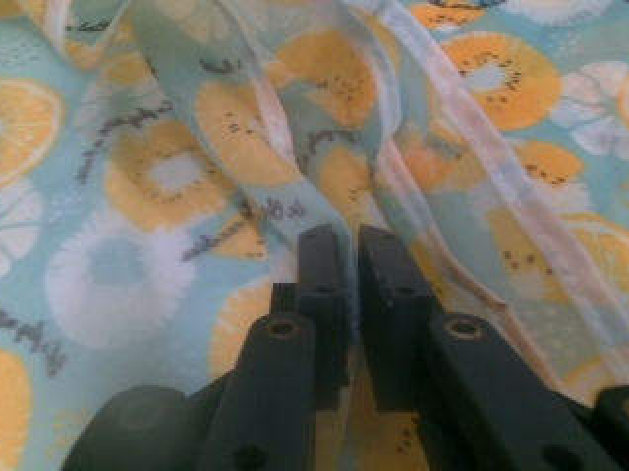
Is the point at <230, 214> at a shallower depth than the point at <535, 42>?
Answer:
Yes
I'm trying to figure out if the point at <34, 309> or the point at <134, 32> is closer to the camera. Which? Use a full sentence.
Answer:
Of the point at <34, 309> and the point at <134, 32>, nearest the camera position is the point at <34, 309>.
Roughly how far is the point at <134, 32> from the point at <109, 291> in the actual scene? A rough figure will do. Use a full sentence.
Answer:
The straight-line distance between the point at <134, 32> and the point at <109, 291> is 10 cm.
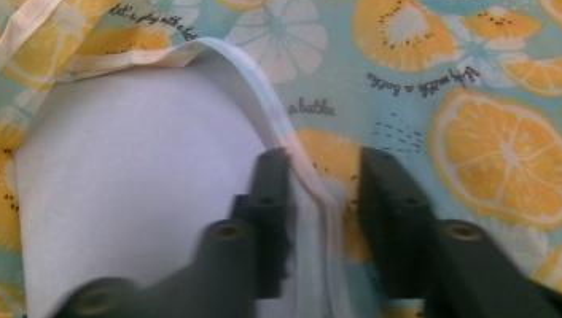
Is the point at <59, 110> at a shallower depth than the point at <110, 21>?
Answer:
Yes
I'm trying to figure out if the point at <304, 113> or the point at <457, 245> is closer to the camera. Which? Use a full sentence.
Answer:
Of the point at <304, 113> and the point at <457, 245>, nearest the camera position is the point at <457, 245>.
Roughly how far is the point at <457, 245> from the point at <304, 113> in the actual scene? A rough figure will do. Use a full sentence.
Answer:
The straight-line distance between the point at <457, 245> and the point at <304, 113> is 7 cm.
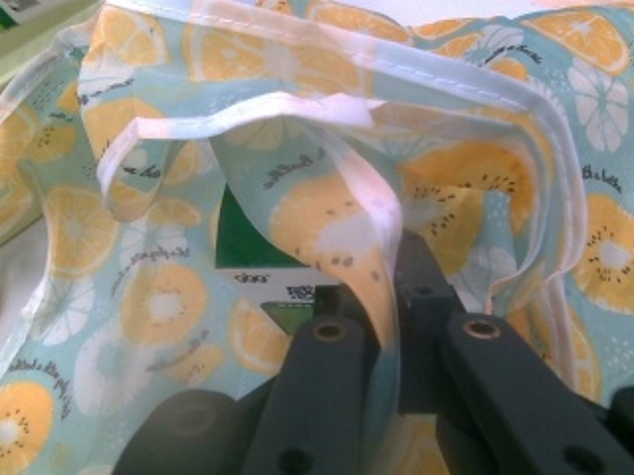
Is the point at <52, 127> at a shallower depth than the point at <377, 113>?
Answer:
No
I'm trying to figure out if the point at <56, 52> or the point at <321, 208> is closer to the camera. Which? Use a full sentence.
Answer:
Of the point at <56, 52> and the point at <321, 208>, nearest the camera position is the point at <321, 208>.
Roughly how far is the point at <476, 127> from the point at <52, 127> in the actual scene? A rough figure will do. Use a full sentence.
Answer:
The straight-line distance between the point at <476, 127> and the point at <52, 127> is 21 cm.
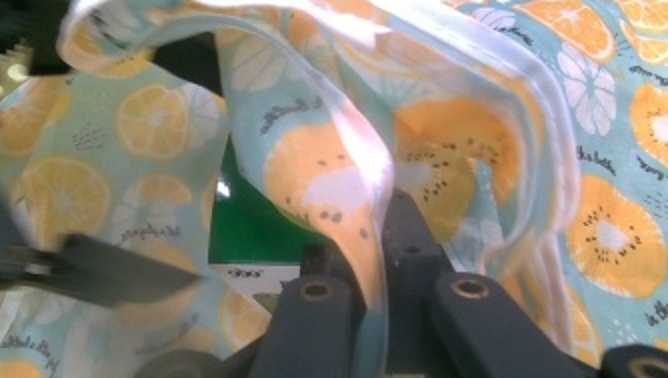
Is the point at <11, 27> at a shallower depth than the point at <639, 65>?
Answer:
Yes
I'm trying to figure out if the point at <371, 47> or the point at <141, 77> is closer to the camera. Which? Use a full sentence.
Answer:
Of the point at <371, 47> and the point at <141, 77>, nearest the camera position is the point at <371, 47>.
Roughly how far is the point at <11, 27> from the point at <411, 351> in the actual scene? A rough figure will do. Use a full sentence.
Answer:
The straight-line distance between the point at <11, 27> and the point at <411, 351> is 15 cm.
